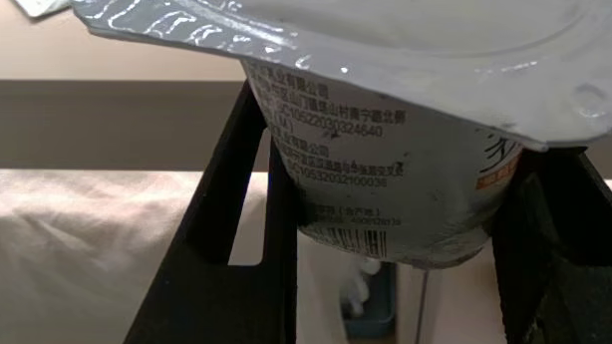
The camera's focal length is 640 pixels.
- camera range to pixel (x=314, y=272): 30 in.
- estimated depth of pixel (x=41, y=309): 33 in.
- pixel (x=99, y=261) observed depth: 31 in.
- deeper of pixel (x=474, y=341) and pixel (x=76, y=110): Pixel (x=474, y=341).
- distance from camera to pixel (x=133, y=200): 31 in.
